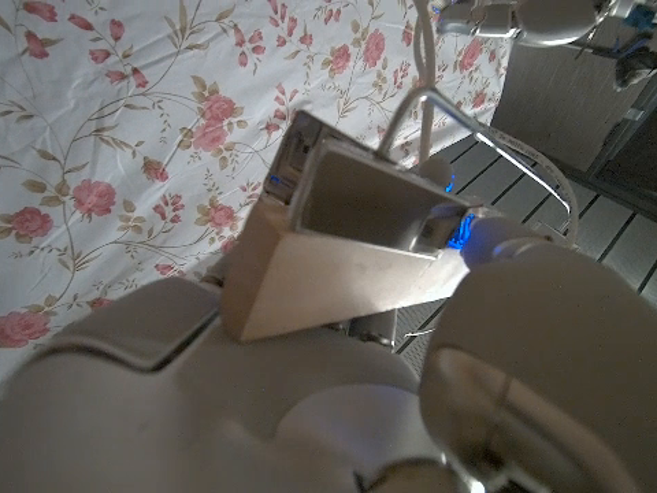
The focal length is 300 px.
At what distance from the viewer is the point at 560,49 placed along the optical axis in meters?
1.648

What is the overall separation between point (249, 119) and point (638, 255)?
1.945 m

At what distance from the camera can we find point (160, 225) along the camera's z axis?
0.605m

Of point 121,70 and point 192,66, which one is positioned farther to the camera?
point 192,66

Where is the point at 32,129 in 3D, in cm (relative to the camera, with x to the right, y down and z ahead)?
(-39.5, -14.4, 42.3)

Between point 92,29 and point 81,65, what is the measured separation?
0.044 m

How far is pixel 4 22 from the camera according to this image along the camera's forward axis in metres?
0.360

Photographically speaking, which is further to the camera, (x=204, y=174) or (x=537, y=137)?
(x=537, y=137)

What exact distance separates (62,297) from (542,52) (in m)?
2.321

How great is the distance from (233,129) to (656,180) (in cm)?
226.9

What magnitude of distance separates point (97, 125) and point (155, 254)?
9.61 inches

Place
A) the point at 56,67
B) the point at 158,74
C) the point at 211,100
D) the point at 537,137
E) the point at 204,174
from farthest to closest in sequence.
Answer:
the point at 537,137, the point at 204,174, the point at 211,100, the point at 158,74, the point at 56,67

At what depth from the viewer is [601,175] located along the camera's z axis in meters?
1.830

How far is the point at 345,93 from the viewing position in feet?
2.251

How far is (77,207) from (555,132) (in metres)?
2.348

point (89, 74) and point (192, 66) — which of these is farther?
point (192, 66)

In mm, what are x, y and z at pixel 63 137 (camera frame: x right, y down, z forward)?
(-374, -142, 446)

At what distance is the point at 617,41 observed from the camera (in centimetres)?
145.5

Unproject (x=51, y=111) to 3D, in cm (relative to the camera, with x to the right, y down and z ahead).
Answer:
(-37.1, -16.7, 42.5)

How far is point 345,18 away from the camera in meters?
0.593

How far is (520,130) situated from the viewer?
201.9 centimetres

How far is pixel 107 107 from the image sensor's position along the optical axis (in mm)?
456

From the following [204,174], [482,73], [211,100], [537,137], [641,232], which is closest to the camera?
[211,100]
